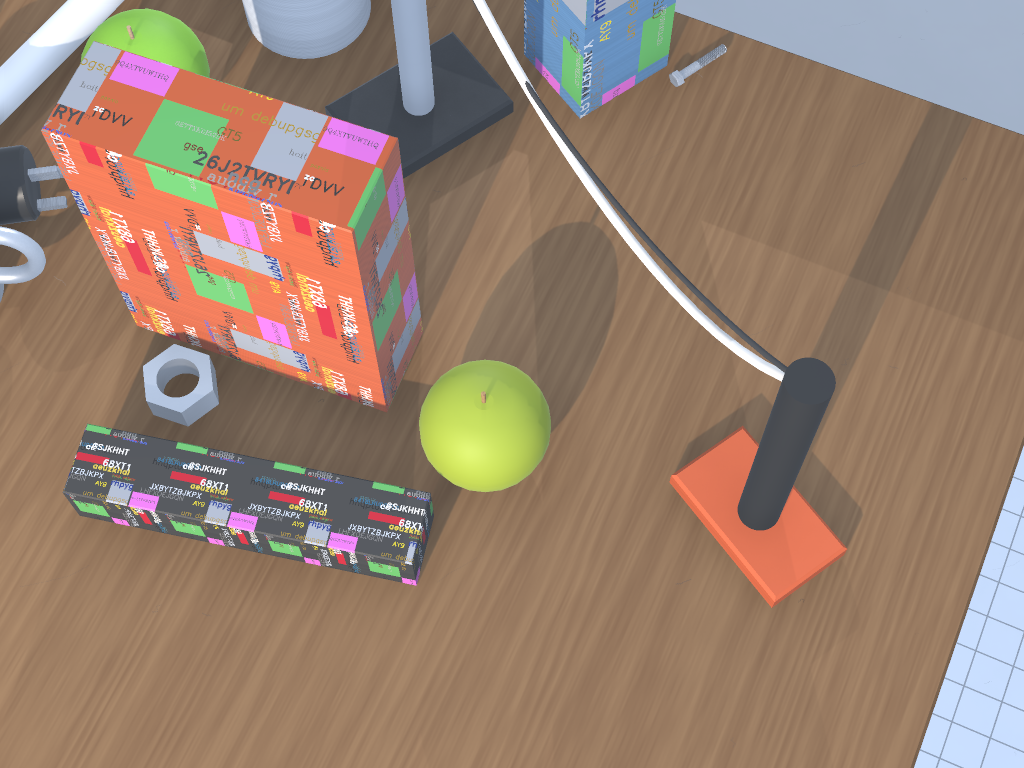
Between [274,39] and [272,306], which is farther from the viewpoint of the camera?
[274,39]

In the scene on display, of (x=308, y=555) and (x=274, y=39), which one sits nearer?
(x=308, y=555)

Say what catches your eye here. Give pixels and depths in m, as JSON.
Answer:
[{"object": "box", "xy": [251, 503], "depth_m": 0.864}]

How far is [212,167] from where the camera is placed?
75.2 centimetres

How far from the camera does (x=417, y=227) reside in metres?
0.979

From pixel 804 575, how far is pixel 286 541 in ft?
0.927

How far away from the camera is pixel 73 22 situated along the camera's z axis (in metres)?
1.016

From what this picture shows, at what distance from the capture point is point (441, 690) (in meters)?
0.860

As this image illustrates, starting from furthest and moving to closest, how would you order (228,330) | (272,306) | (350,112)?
(350,112) → (228,330) → (272,306)

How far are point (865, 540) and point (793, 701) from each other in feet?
0.336

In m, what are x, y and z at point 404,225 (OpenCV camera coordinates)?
(-0.056, -0.082, 0.825)

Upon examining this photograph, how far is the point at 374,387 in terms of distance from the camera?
899 mm

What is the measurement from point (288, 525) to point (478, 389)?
0.413ft

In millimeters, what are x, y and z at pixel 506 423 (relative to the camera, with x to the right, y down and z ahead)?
(-3, 21, 854)

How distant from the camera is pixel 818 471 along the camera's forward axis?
911 mm

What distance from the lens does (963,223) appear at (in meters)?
0.978

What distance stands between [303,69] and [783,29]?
2.294 feet

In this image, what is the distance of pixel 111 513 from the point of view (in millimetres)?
884
